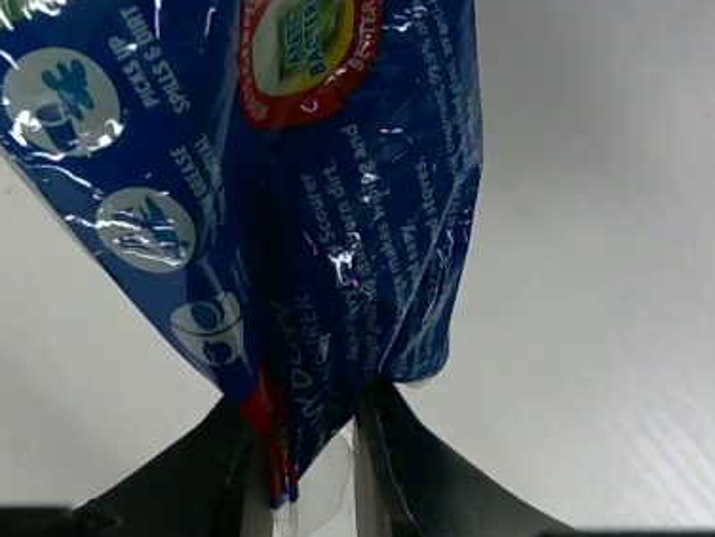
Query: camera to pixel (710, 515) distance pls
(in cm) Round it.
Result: Approx. 21 cm.
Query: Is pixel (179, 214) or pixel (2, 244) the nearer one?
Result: Pixel (179, 214).
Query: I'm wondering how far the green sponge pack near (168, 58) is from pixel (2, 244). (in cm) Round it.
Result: Approx. 21 cm.
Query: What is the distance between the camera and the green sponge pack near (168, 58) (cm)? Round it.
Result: Approx. 7 cm.
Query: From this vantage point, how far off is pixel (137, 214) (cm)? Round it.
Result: Approx. 8 cm.
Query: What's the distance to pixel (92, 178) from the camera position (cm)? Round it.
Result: Approx. 8 cm.
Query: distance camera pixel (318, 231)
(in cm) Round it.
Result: Approx. 10 cm.
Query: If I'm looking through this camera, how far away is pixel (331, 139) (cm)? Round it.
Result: Approx. 10 cm.
